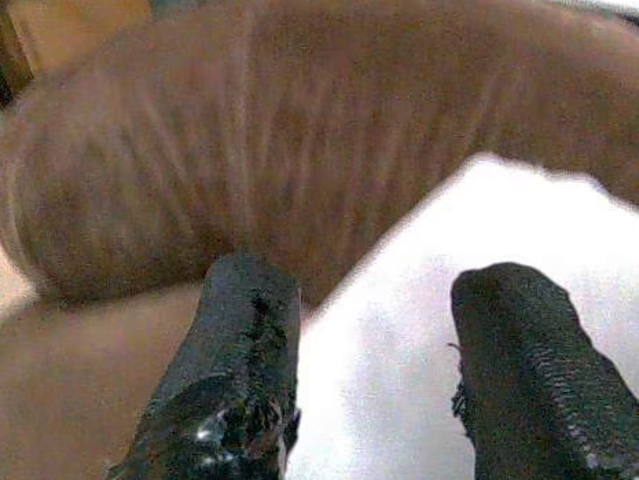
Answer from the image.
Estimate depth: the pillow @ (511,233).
Somewhere near 32.2 centimeters.
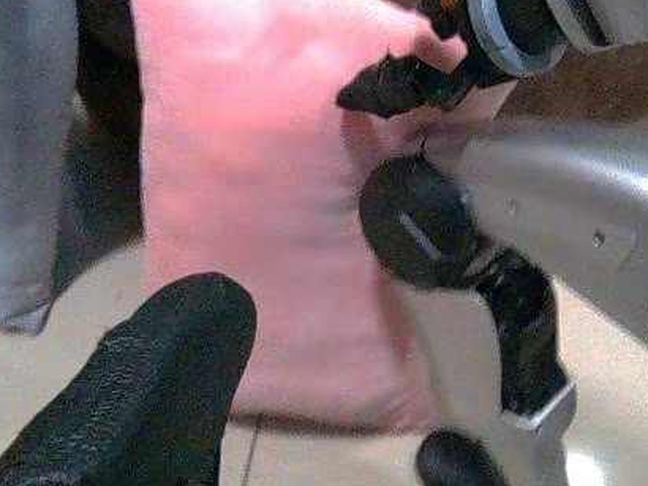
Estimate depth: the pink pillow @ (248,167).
Somewhere near 42.4 centimeters.
